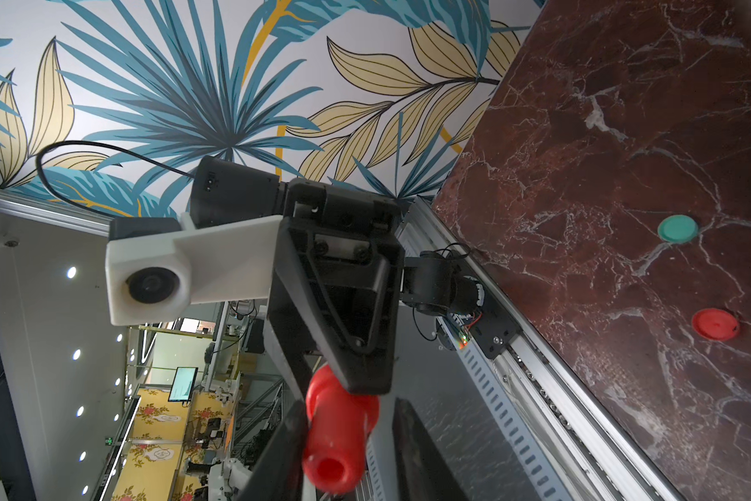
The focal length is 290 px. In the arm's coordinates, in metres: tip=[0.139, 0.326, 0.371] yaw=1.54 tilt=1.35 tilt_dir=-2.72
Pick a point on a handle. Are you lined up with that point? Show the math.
Handle: at (334, 440)
Spot straight below the gripper: (365, 415)
Offset right in the picture ≈ 0.013 m, after correcting for the viewing angle (in raw pixels, the point is left of the landing spot)
Offset up in the picture ≈ -0.009 m
Picture right, in the arm's axes = (cos(yaw), sin(yaw)) = (cos(1.54), sin(1.54)) = (0.031, 1.000)
Picture up, in the arm's axes = (-sin(yaw), cos(yaw)) = (-1.000, 0.031)
Move = offset right × picture right + offset up × picture up = 0.013 × (0.031, 1.000) + (-0.009) × (-1.000, 0.031) = (0.009, 0.013) m
New position = tip + move = (0.139, 0.326) + (0.009, 0.013) = (0.148, 0.339) m
Distance to move = √(0.009² + 0.013²) = 0.016 m
Lined up (within 0.02 m)? 0.016 < 0.02, so yes
